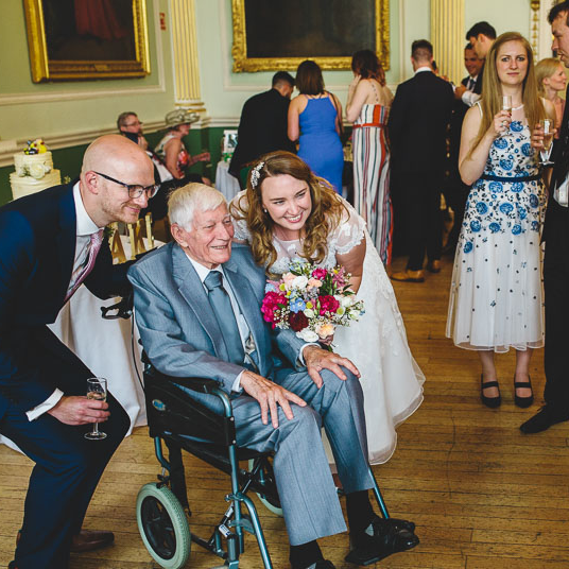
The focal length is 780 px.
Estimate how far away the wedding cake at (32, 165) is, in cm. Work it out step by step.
Opposite edges: (10, 186), (58, 169)
Physical span ≈ 27.3 cm
Span in pixels = √((58 - 10)² + (186 - 169)²) = 51 px
Depth = focal length · physical span / span in pixels = 780 · 27.3 / 51 = 417.5 cm
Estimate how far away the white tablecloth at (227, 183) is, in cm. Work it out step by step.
Opposite edges: (217, 162), (235, 196)
Physical span ≈ 35.9 cm
Span in pixels = √((235 - 217)² + (196 - 162)²) = 38 px
Depth = focal length · physical span / span in pixels = 780 · 35.9 / 38 = 736.9 cm
